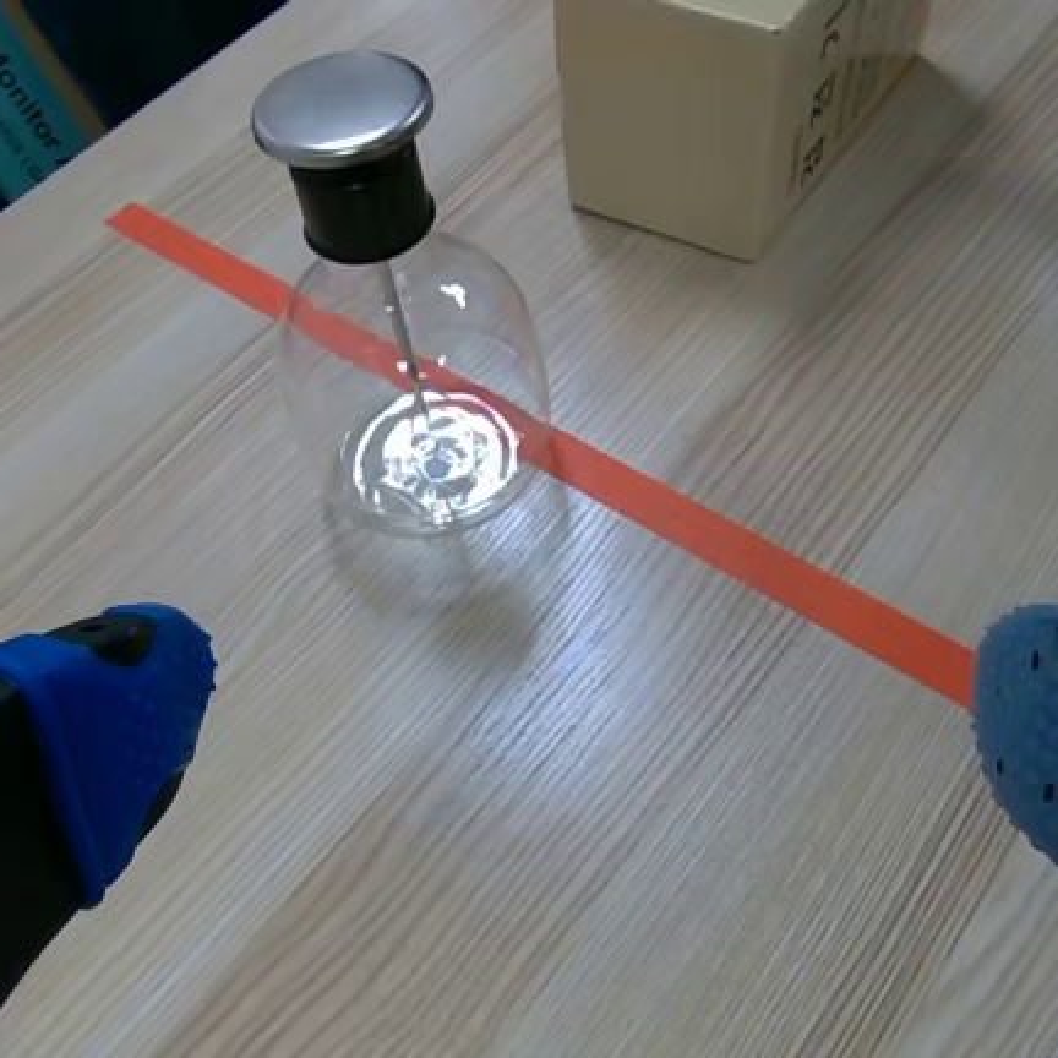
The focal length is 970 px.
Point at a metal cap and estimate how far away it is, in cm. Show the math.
Location: (344, 108)
Edge pixels: (253, 132), (429, 88)
Size in pixels = sqrt((429 - 253)^2 + (132 - 88)^2) = 181 px
Actual size ≈ 4.8 cm
Depth = focal length * actual size / size in pixels = 970 * 4.8 / 181 = 25.7 cm
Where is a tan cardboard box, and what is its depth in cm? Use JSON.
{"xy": [709, 108], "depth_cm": 37.3}
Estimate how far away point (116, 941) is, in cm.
30.9
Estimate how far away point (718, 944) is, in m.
0.283
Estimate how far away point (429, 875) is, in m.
0.306
